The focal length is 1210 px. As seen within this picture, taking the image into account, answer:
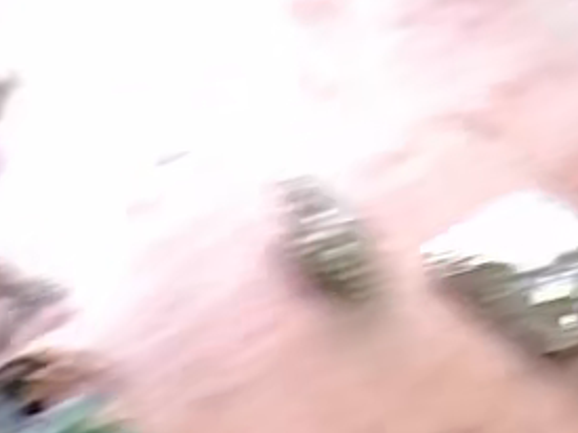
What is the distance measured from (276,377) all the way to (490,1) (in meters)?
0.375

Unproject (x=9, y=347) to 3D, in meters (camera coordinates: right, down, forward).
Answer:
(-0.133, 0.062, 0.610)

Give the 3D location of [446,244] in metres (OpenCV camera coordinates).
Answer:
(0.086, 0.016, 0.655)

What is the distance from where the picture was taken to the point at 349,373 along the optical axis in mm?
614

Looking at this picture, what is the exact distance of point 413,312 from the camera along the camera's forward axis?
642 millimetres

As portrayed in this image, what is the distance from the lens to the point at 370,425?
0.581 m

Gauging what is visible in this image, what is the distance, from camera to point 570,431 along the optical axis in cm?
58.9

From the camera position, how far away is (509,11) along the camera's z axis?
2.758 ft

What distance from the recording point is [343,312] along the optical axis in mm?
646

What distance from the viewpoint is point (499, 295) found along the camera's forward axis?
62.3 centimetres

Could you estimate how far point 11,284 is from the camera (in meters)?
0.647

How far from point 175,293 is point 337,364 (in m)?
0.096

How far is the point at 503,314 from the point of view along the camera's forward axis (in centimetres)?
62.4

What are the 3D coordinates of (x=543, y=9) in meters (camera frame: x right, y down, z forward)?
(0.180, -0.146, 0.831)
